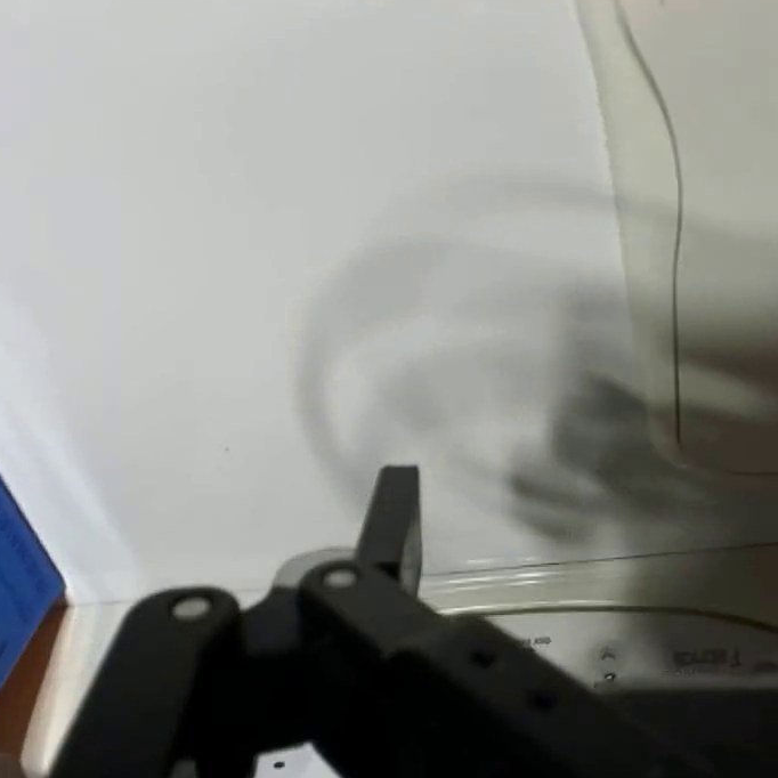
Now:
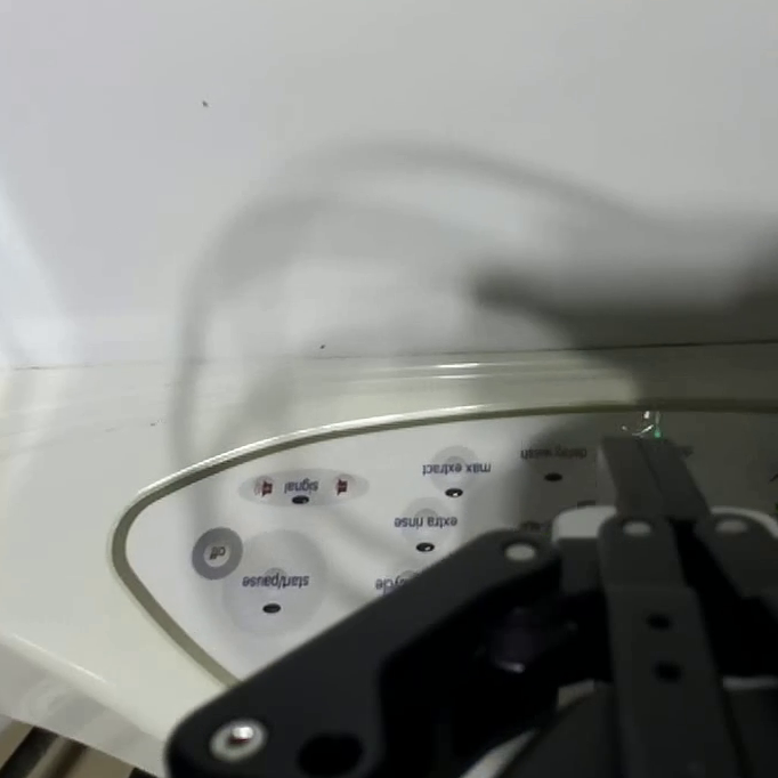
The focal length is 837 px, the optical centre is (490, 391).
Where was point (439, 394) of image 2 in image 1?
hidden
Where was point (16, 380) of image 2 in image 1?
[103, 611]
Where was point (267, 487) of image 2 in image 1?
hidden
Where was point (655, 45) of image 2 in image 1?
[492, 404]
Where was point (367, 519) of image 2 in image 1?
hidden
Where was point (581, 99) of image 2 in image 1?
[454, 433]
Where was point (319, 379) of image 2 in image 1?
hidden
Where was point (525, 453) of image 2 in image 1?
hidden
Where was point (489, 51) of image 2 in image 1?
[395, 413]
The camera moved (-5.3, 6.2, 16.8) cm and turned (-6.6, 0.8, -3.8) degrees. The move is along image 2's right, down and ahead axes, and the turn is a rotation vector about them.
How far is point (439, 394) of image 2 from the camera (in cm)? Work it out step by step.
In image 1: hidden, so can't triangulate
Estimated depth ≈ 31.8 cm
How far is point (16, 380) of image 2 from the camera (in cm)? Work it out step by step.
In image 1: (103, 611)
Lens distortion: small
Corrected for the turn = (103, 611) rotated by (6.6, -0.8, 3.8) degrees = (87, 486)
Disparity in y = 486 − 380 = 106 px
Pixels from centre = 486 − 391 = 95 px
Depth = (focal length × move down − pixels from centre × move ahead) ÷ disparity = (837 × 6.2 − 95 × 16.8) ÷ 106 = (5189.4 − 1596) ÷ 106 = 3593.4 ÷ 106 = 33.9 cm
